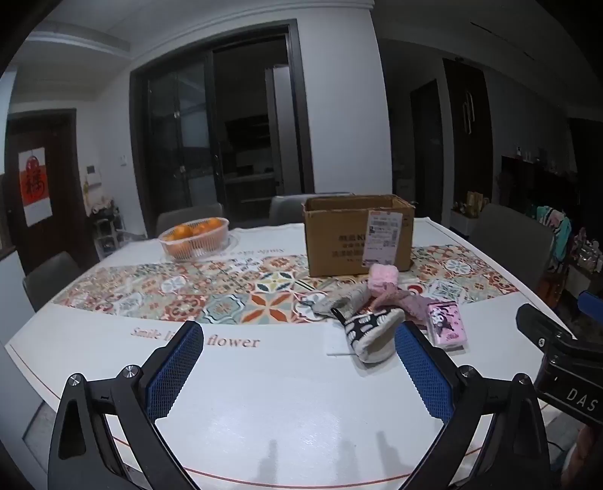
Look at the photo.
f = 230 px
[INFO] the surface at column 205, row 94 z distance from camera: 1.49 m
[INFO] depth margin the surface at column 286, row 193 over the surface at column 363, row 73: 0.55 m
[INFO] the surface at column 454, row 120 distance to camera: 1.96 m
